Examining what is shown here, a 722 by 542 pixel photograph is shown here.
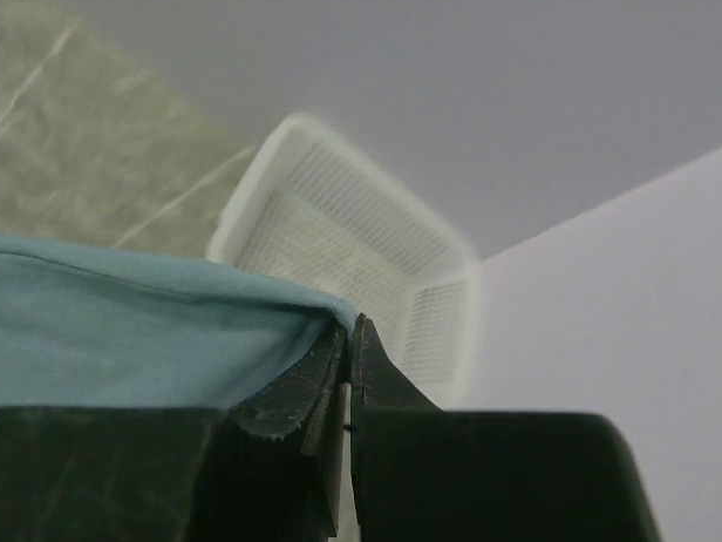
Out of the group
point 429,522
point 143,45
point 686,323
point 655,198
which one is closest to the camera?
point 429,522

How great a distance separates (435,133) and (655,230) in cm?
26.3

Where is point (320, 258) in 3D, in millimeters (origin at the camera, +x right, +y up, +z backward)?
(-55, 17, -634)

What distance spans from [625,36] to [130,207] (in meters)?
0.524

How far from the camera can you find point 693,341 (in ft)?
1.271

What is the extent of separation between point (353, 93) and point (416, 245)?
0.796 ft

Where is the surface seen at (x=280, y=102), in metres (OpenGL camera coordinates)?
(-0.100, 0.209, -0.573)

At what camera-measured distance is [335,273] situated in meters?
0.639

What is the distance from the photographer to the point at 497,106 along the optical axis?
50.1cm

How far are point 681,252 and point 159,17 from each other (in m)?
0.612

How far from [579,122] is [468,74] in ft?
0.430

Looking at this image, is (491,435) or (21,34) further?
(21,34)

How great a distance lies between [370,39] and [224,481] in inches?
20.30

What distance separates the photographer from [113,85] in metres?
0.548

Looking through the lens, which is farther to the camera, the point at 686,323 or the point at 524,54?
the point at 524,54

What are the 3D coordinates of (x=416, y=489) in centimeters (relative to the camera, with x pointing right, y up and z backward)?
(0.4, -1.4, -3.0)

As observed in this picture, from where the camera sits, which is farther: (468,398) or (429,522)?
(468,398)

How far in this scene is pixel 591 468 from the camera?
3.1 centimetres

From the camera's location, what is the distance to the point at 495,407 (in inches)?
20.57

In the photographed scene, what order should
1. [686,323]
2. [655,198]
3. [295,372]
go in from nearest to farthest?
[295,372] → [686,323] → [655,198]

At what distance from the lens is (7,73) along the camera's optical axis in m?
0.481

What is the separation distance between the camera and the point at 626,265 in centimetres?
48.3

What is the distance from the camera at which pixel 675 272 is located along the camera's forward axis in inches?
17.09
